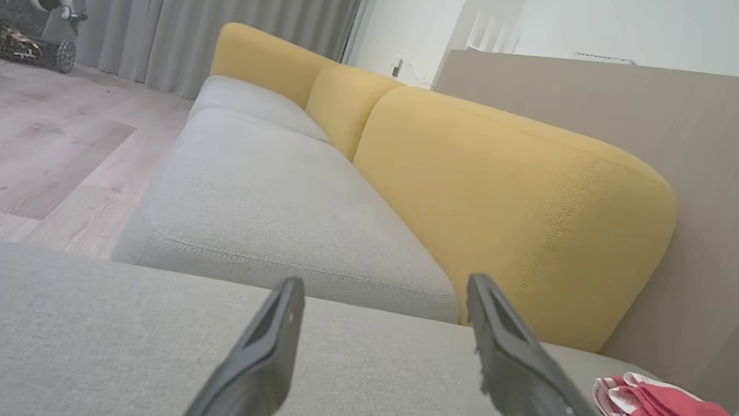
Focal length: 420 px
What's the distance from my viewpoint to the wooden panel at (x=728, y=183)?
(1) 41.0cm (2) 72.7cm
2
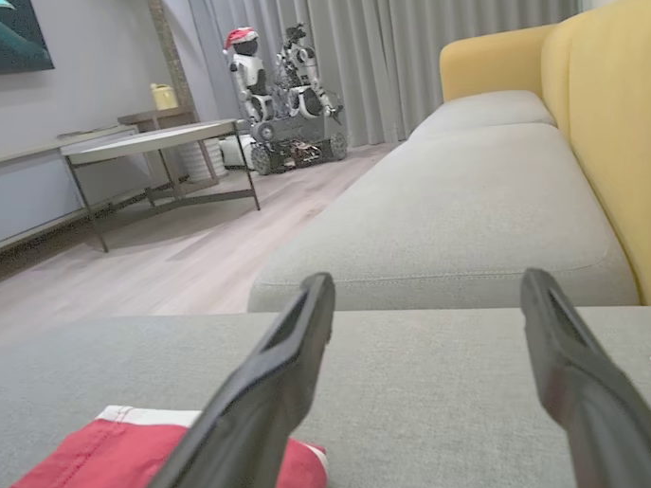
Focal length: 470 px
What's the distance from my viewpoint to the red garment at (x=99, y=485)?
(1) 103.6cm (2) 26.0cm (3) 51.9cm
2
